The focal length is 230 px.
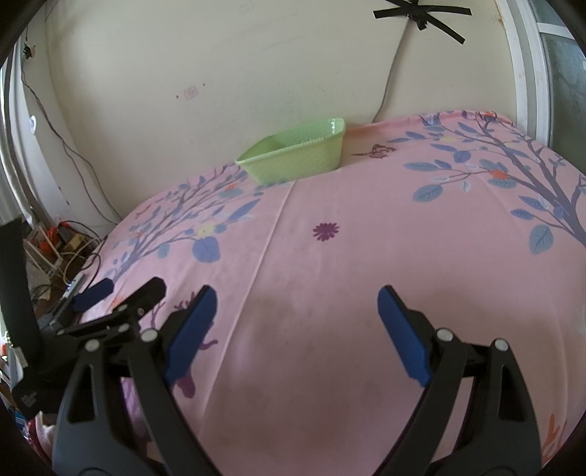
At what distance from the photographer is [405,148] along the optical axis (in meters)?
0.30

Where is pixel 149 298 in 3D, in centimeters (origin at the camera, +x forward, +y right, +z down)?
(13.2, -10.6, 4.8)

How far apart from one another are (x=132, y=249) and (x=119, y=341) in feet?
1.16

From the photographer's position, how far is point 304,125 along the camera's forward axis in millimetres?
424

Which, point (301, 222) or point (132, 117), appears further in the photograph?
point (132, 117)

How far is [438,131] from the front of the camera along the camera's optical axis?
1.076 ft

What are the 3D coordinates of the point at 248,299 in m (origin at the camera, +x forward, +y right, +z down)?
(0.176, -0.040, 0.056)

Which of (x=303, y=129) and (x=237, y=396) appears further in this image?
(x=303, y=129)

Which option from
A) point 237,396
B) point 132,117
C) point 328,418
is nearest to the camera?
point 328,418

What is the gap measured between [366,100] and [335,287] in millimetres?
385

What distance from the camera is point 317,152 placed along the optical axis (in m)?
0.29

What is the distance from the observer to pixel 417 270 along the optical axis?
14.3cm

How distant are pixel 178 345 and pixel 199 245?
219 mm

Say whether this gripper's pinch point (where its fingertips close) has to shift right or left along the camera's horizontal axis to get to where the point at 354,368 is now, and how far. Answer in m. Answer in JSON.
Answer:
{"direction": "right", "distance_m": 0.032}

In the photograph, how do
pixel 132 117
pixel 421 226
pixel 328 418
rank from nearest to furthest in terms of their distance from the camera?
pixel 328 418
pixel 421 226
pixel 132 117

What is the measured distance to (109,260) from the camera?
14.30 inches

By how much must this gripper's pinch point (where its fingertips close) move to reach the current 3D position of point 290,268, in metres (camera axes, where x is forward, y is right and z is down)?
(0.060, -0.006, -0.005)

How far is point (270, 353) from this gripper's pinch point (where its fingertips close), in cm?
4.8

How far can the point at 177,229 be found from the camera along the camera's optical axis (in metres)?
0.34

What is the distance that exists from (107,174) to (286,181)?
682 millimetres

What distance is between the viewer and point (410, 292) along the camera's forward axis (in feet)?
0.44

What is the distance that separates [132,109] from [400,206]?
65.5 centimetres

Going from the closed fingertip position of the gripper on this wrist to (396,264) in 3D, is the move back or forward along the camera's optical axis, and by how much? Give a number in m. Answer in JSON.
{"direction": "forward", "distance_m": 0.025}

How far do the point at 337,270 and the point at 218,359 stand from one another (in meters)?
0.11

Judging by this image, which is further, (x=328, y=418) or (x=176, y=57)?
(x=176, y=57)

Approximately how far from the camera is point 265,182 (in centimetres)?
34.5

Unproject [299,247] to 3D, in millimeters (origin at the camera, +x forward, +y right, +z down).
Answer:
(206, 2, 15)
